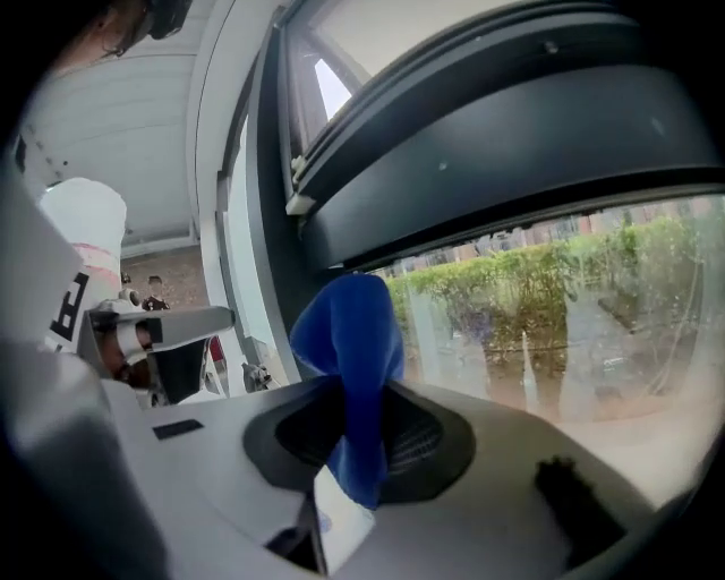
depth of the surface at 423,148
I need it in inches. 3.3
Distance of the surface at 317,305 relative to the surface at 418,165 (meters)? 0.108
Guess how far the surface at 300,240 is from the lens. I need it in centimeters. 20.1
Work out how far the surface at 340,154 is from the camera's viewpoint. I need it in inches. 4.4
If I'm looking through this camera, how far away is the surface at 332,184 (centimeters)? 14.0
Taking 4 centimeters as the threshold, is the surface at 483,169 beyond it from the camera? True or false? True.
